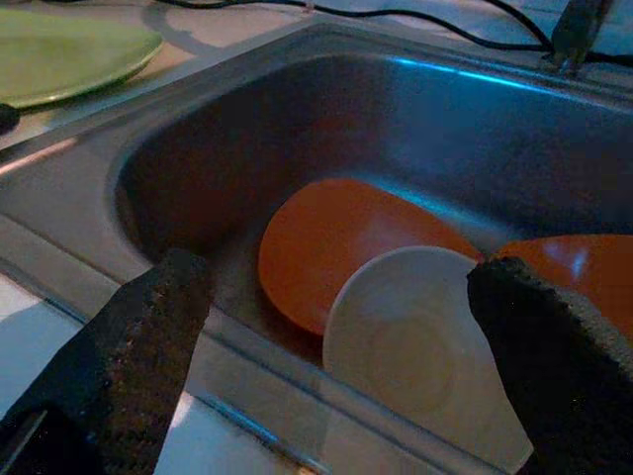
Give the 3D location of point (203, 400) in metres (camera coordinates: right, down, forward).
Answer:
(-0.033, 0.052, 0.123)

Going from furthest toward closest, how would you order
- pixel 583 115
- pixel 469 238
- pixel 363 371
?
1. pixel 469 238
2. pixel 583 115
3. pixel 363 371

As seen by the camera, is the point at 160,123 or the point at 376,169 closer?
the point at 160,123

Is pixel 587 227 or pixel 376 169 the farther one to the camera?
pixel 376 169

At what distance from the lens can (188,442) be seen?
11.4cm

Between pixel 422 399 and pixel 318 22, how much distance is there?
0.416 metres

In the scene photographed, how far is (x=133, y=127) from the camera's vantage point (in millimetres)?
256

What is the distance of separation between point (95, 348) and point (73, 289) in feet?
0.361

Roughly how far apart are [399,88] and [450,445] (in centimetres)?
36.0

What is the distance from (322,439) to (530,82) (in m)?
0.366

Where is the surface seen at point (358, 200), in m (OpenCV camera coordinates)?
(0.052, -0.034, 0.442)

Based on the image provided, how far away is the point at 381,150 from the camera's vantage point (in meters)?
0.442

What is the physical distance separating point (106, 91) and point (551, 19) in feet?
1.363

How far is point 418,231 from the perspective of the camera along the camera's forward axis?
41.6cm

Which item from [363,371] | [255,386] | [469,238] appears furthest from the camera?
[469,238]

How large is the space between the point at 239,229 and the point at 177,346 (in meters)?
0.307

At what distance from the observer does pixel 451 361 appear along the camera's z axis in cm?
30.2

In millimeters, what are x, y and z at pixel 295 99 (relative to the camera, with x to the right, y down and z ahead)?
(-15, -127, 384)

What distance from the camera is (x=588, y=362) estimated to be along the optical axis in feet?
0.217

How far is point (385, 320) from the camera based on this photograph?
30.8 centimetres

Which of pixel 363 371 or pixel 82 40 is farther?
pixel 82 40

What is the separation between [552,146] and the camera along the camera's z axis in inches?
14.30

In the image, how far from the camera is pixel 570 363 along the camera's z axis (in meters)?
0.070
